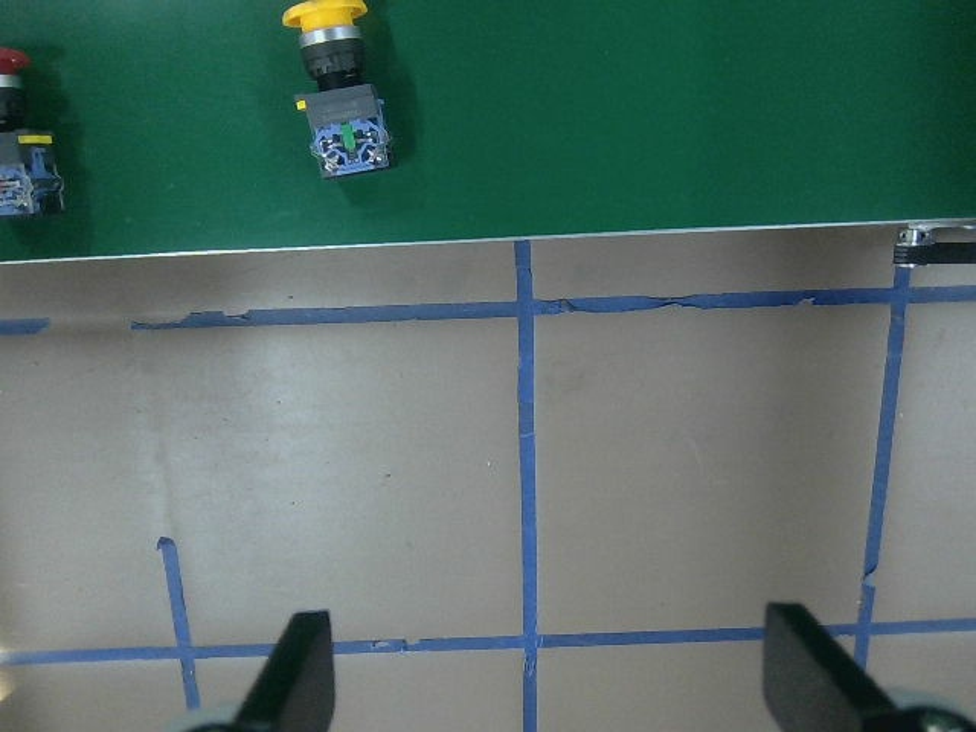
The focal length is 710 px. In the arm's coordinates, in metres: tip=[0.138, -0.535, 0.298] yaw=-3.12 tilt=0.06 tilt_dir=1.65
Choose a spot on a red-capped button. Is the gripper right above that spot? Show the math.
Red-capped button: pixel (16, 61)
Spot straight below the gripper: (508, 374)
Gap right in the picture ≈ -0.237 m
Gap up in the picture ≈ 0.178 m
Picture right, in the arm's axes = (cos(yaw), sin(yaw)) = (cos(-3.12), sin(-3.12)) = (-1.000, -0.022)
Picture up, in the arm's axes = (-sin(yaw), cos(yaw)) = (0.022, -1.000)
Move = gap right × picture right + gap up × picture up = -0.237 × (-1.000, -0.022) + 0.178 × (0.022, -1.000) = (0.241, -0.173) m
Goal = tip + move = (0.138, -0.535) + (0.241, -0.173) = (0.379, -0.708) m
Distance to move = √(0.241² + (-0.173)²) = 0.297 m
Lined up (within 0.02 m)? 0.297 ≥ 0.02, so no
